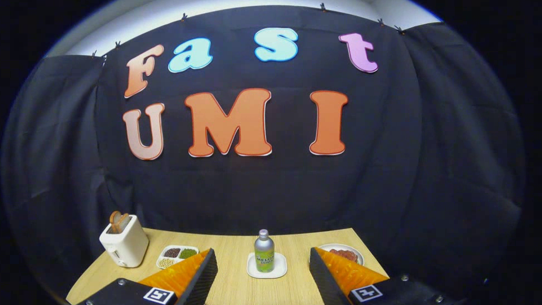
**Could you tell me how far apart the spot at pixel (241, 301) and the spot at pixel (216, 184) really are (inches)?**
About 21.2 in.

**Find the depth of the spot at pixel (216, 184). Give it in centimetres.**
74.1 cm.

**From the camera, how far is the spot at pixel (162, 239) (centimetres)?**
About 59.4 cm from the camera.

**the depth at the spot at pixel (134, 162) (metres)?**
Its depth is about 0.734 m.

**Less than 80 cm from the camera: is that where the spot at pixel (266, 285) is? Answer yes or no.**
yes

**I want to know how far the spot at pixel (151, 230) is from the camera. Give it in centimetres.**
Roughly 65.7 cm from the viewpoint.

